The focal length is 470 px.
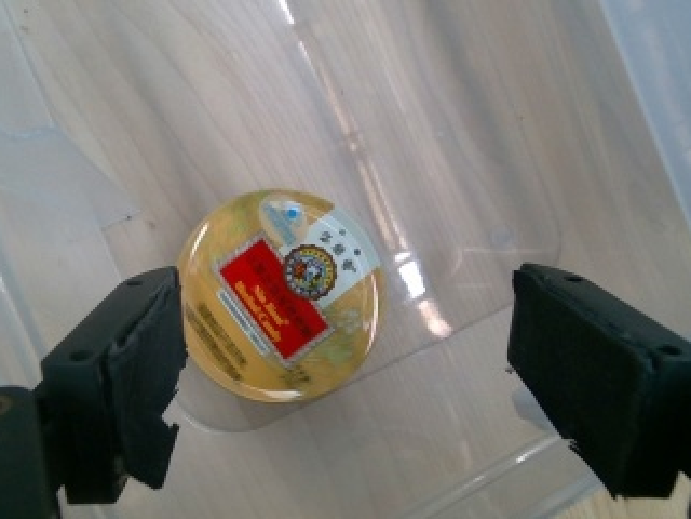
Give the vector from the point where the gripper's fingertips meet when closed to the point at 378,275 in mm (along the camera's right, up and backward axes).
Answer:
(11, 1, -47)

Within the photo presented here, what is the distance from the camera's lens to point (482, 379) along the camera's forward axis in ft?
0.657

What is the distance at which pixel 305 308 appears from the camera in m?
0.154

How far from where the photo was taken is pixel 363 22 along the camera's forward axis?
193mm

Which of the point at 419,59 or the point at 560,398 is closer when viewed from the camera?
the point at 560,398

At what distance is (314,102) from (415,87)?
0.044 meters

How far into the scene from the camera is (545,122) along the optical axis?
213 millimetres

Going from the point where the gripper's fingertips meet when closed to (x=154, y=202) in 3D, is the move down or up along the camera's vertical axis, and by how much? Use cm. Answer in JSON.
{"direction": "up", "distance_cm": 2.8}

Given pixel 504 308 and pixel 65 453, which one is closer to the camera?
pixel 65 453

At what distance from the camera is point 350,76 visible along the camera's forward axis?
190mm

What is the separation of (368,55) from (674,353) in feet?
0.529

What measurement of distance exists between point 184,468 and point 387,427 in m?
0.079

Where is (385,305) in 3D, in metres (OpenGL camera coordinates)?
(0.016, -0.019, -0.191)

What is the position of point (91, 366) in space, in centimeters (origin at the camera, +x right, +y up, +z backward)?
(-3.4, -1.4, -6.0)

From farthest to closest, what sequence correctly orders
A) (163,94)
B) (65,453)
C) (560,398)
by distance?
(163,94) > (560,398) > (65,453)

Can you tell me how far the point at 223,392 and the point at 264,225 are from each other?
0.219ft

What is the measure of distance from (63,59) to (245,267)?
0.343 feet

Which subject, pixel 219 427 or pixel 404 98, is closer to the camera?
pixel 219 427

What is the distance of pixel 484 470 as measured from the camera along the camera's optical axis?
19.9 centimetres

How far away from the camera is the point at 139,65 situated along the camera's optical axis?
0.170m

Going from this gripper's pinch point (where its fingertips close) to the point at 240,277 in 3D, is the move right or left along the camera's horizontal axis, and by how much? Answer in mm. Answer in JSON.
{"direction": "left", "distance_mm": 34}

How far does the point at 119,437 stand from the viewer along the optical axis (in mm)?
64

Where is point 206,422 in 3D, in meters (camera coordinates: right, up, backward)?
(-0.052, -0.061, -0.171)

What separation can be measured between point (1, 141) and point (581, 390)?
0.189m

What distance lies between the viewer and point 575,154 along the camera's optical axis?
21.6 centimetres

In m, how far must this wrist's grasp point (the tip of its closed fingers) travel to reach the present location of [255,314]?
0.049

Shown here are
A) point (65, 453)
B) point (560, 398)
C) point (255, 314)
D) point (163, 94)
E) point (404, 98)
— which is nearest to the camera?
point (65, 453)
